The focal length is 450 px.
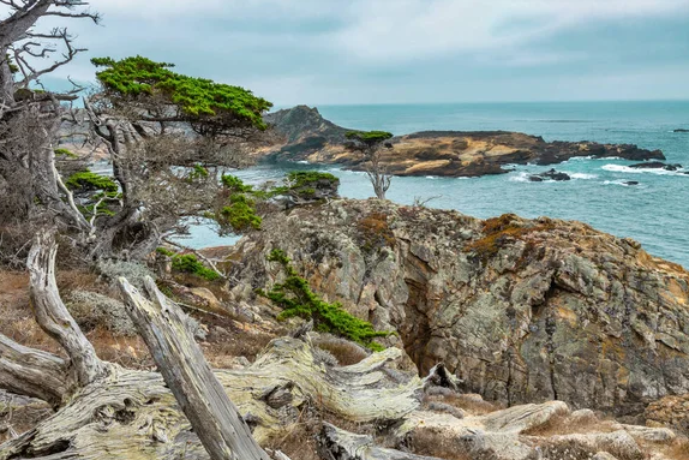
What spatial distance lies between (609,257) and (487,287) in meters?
4.86

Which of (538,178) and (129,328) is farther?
(538,178)

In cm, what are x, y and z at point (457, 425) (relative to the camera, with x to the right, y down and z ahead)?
(199, 344, 791)

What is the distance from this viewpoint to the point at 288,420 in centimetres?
486

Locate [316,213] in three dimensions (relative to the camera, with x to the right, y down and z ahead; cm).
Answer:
(-144, -86, 2291)

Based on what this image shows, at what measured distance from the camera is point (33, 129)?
12.3 metres

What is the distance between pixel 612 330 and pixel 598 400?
264cm

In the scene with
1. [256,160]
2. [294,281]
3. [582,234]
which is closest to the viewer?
[294,281]

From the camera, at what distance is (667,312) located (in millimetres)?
16953

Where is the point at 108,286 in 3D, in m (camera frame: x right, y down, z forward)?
(-5.67, 1.35, 10.76)

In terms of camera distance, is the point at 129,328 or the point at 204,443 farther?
the point at 129,328

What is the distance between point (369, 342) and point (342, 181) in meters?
53.1

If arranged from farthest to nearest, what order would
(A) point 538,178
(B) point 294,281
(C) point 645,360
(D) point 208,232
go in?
(A) point 538,178
(D) point 208,232
(C) point 645,360
(B) point 294,281

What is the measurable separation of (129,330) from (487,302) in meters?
14.5

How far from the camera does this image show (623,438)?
7.52m

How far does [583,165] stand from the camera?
75.9 m

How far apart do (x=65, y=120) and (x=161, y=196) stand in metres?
4.99

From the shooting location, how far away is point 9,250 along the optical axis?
41.2ft

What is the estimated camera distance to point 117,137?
1135 centimetres

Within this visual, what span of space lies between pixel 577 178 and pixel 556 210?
71.3 feet

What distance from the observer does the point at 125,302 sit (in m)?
3.16

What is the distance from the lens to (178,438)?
152 inches

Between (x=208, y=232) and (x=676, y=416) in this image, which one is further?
(x=208, y=232)
